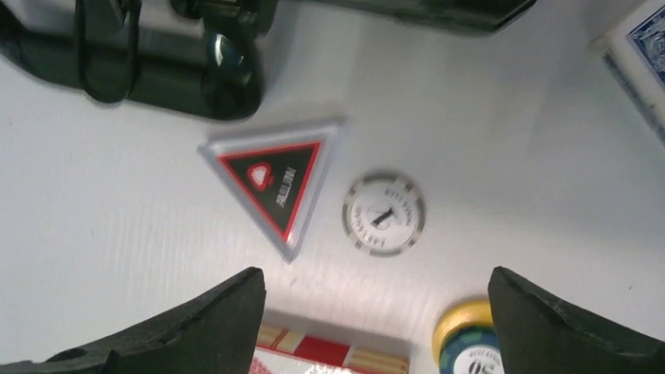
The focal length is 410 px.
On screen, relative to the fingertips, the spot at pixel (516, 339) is lower.
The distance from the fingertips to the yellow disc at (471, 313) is 7.2 cm.
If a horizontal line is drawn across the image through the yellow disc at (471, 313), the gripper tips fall above it.
